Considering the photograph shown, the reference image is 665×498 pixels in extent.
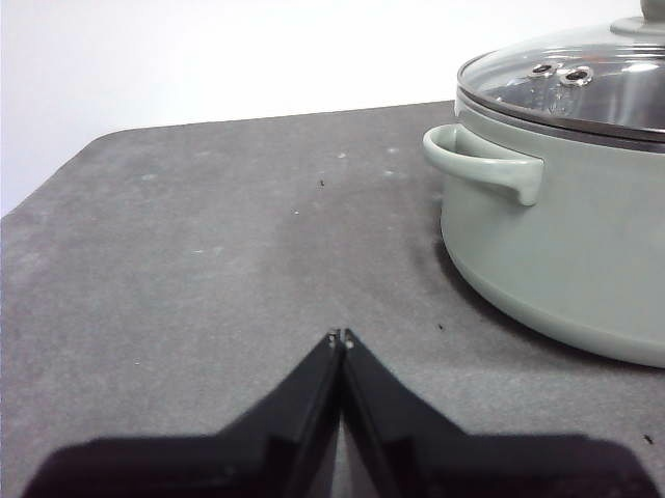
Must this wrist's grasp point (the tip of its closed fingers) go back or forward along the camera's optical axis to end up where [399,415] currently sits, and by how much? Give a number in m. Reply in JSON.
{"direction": "back", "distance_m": 0.048}

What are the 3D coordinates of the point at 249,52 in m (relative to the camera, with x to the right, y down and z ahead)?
(-0.135, -0.295, 0.708)

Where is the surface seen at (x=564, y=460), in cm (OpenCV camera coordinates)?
(2.5, 2.4, 5.4)

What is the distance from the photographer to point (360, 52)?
0.725 meters

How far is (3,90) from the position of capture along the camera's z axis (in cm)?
69.2

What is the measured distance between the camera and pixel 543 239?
0.247 meters

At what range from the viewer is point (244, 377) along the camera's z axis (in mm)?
287

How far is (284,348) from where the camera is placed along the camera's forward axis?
1.003 feet

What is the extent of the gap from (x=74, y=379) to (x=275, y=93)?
55.8cm

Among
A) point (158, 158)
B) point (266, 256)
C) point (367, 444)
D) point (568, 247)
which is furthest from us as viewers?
point (158, 158)

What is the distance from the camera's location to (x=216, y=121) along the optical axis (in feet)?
2.469

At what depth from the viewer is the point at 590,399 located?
0.830 ft

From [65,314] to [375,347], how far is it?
23.1 centimetres

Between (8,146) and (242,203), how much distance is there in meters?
0.481

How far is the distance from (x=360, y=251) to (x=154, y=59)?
505 millimetres

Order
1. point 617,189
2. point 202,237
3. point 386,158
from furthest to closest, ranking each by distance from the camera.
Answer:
point 386,158 → point 202,237 → point 617,189

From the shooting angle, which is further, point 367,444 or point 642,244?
point 642,244

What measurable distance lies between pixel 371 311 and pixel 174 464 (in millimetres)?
281

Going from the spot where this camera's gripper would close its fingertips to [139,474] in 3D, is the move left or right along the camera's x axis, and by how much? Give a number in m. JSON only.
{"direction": "left", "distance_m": 0.022}

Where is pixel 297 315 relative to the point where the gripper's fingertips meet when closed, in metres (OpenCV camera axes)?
(-0.030, 0.020, 0.199)

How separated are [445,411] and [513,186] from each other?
124 millimetres

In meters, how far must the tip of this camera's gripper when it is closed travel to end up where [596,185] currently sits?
0.156

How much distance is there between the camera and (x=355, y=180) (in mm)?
524

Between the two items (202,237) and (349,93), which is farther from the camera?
(349,93)

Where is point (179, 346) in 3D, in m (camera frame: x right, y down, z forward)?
(-0.107, 0.064, 0.314)

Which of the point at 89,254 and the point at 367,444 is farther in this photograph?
the point at 89,254

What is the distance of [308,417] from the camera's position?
0.084 metres
